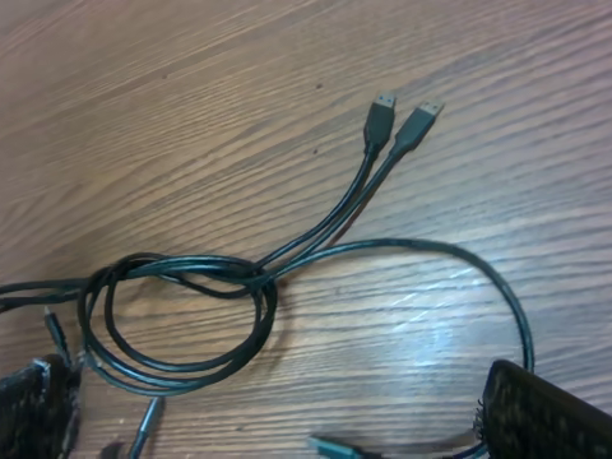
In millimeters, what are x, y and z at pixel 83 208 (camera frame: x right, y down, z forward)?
(-198, -19, 358)

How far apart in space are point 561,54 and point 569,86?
0.023m

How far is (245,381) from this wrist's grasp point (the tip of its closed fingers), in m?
0.188

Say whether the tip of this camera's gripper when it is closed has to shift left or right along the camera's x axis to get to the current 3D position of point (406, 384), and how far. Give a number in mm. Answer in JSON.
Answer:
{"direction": "right", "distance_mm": 62}

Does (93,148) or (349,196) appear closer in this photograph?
(349,196)

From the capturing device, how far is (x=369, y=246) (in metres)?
0.266

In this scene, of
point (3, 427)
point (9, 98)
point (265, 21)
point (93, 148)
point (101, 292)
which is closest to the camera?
point (3, 427)

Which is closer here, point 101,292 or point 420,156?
point 420,156

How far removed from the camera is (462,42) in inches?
11.27

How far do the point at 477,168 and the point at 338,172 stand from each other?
8.8 cm

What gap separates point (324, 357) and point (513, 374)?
179 mm

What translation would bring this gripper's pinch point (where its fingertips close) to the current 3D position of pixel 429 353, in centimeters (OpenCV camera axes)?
(7.5, 3.6, 14.4)

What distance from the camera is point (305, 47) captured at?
328 millimetres

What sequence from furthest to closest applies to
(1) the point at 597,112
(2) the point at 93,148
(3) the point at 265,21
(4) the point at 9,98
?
(4) the point at 9,98 > (2) the point at 93,148 > (3) the point at 265,21 > (1) the point at 597,112

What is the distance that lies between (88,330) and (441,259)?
0.767 feet

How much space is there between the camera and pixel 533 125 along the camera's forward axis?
25.6cm

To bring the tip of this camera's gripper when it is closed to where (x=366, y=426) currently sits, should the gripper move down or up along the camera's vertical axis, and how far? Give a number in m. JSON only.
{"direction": "down", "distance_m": 0.078}

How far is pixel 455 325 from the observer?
9.39 inches

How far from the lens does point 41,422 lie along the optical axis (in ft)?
0.265

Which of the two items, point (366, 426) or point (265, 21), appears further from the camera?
point (265, 21)

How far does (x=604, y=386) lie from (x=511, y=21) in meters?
0.227

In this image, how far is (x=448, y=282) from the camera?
246 millimetres

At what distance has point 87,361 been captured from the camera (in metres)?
0.306

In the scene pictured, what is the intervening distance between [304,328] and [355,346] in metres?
0.034

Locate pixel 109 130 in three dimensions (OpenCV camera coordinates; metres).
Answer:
(-0.183, -0.092, 0.374)

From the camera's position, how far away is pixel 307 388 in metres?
0.255

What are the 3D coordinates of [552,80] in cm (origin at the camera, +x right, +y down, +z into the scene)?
(15.2, -9.1, 26.0)
